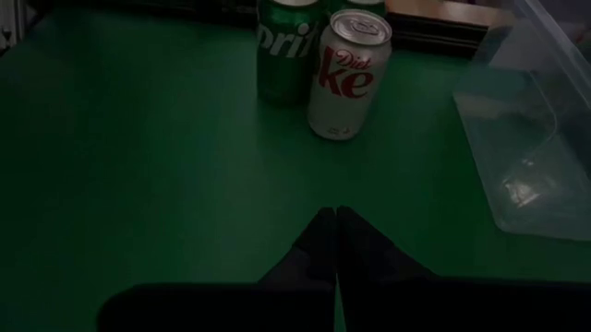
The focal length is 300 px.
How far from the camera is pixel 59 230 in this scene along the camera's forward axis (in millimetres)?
252

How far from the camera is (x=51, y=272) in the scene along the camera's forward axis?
232mm

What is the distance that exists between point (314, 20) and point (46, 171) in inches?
11.37

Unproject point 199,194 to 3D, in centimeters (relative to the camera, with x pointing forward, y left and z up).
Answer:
(28.6, 9.2, -2.6)

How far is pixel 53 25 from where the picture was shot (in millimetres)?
408

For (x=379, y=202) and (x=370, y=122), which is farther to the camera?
(x=370, y=122)

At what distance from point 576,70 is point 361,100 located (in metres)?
0.157

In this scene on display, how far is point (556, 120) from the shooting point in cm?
24.8

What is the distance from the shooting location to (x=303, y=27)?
0.280 metres

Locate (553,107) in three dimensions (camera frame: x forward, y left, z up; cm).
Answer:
(25.0, -21.5, 5.0)

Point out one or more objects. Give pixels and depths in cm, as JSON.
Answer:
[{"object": "Diet Coke can", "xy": [346, 78], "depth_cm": 26.5}, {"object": "green Sprite can", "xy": [283, 51], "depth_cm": 29.8}]

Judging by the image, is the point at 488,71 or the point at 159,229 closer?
the point at 159,229

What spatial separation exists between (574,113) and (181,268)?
0.333 m

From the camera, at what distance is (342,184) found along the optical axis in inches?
12.24

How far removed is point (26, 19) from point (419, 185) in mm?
533

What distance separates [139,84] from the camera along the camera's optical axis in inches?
14.24

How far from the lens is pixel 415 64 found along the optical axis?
0.452m
